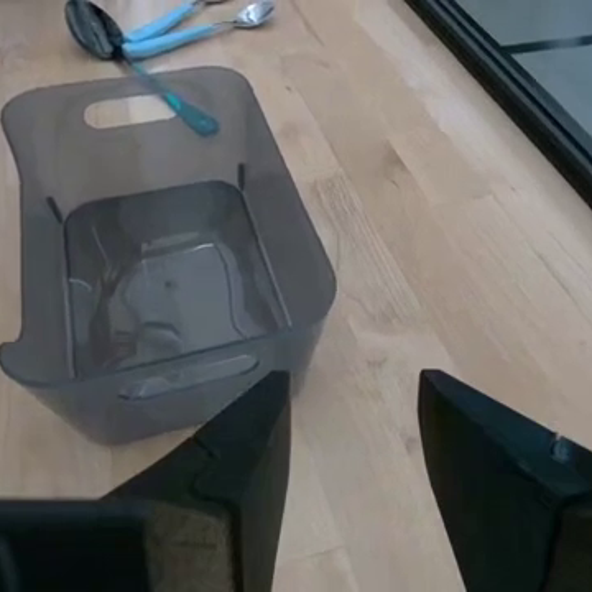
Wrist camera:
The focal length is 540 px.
Would the gripper's fingertips be short of the blue handle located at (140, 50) after a 20 cm push forward?
Answer:
yes
Keeping the gripper fixed, which way in the image must the grey bin located at (180, 280) be moved to line up with it: left or right?
Answer:
right
Which way does the grey bin located at (180, 280) have to go in the picture to reach the blue handle? Up or down?
Answer:
up
The blue handle left or right of gripper?
Answer:
left
